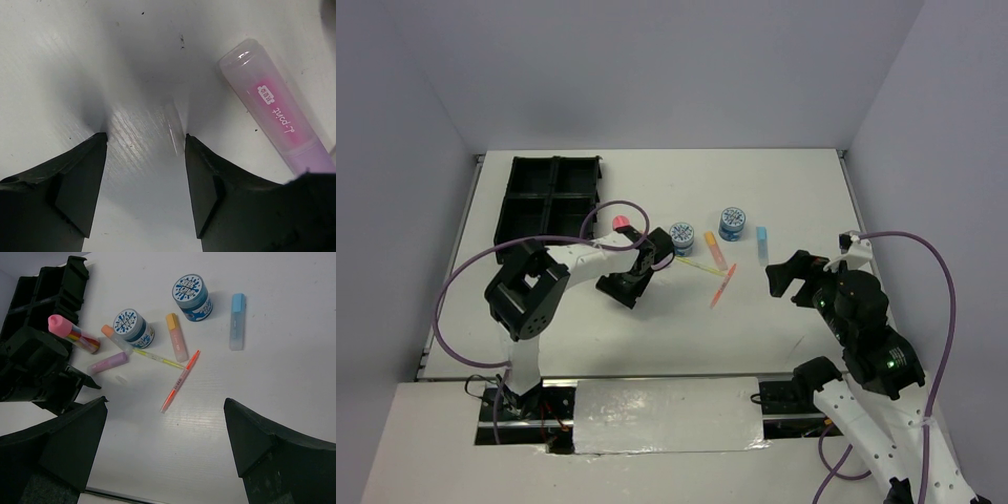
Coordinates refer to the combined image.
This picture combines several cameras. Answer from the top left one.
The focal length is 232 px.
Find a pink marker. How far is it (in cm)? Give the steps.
Position in the image: (271, 107)
Edges: (260, 126), (296, 102)
Span in pixels = √((296 − 260)² + (126 − 102)²) = 43 px
True span ≈ 2.4 cm
Distance from the camera = focal length × true span / span in pixels = 232 × 2.4 / 43 = 12.9 cm
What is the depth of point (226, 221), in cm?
6.8
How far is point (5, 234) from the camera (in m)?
0.06
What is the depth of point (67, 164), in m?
0.09
